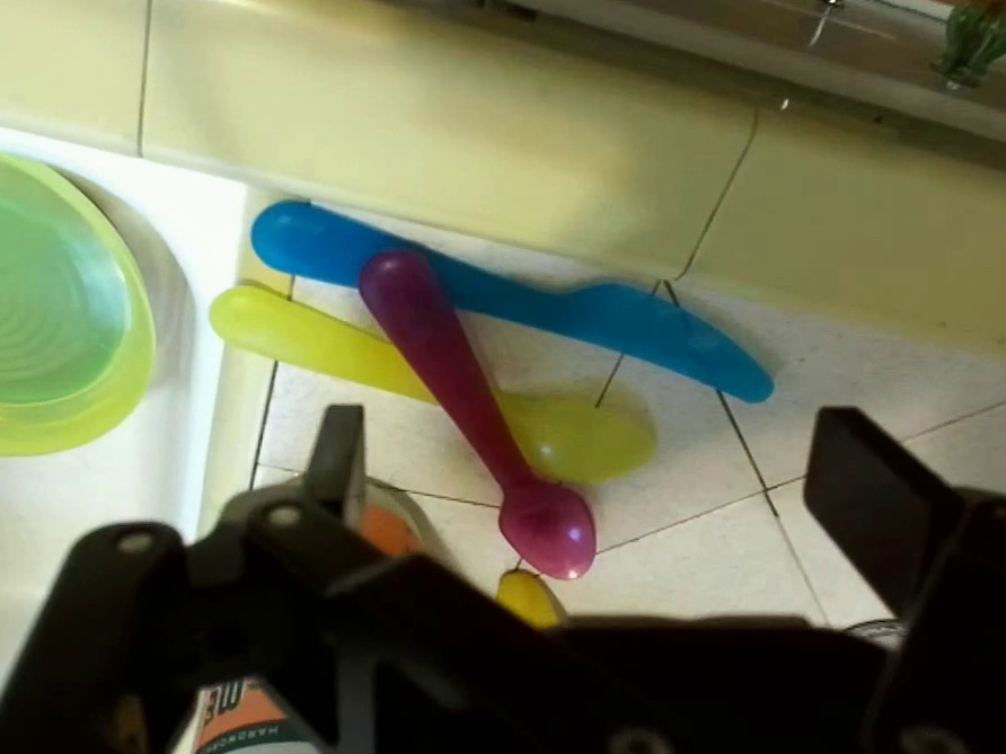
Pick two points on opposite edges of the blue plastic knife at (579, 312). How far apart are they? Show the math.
Real span: about 16.4 cm
Edge pixels: (253, 222), (758, 362)
Apparent span = sqrt((758 - 253)^2 + (362 - 222)^2) = 524 px
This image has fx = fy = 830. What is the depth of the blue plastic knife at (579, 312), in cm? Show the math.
Depth = focal length * real span / apparent span = 830 * 16.4 / 524 = 26.0 cm
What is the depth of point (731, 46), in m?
0.30
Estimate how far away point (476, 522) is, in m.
0.31
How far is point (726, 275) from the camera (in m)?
0.24
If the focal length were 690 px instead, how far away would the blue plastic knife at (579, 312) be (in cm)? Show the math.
Depth = focal length * real span / apparent span = 690 * 16.4 / 524 = 21.6 cm
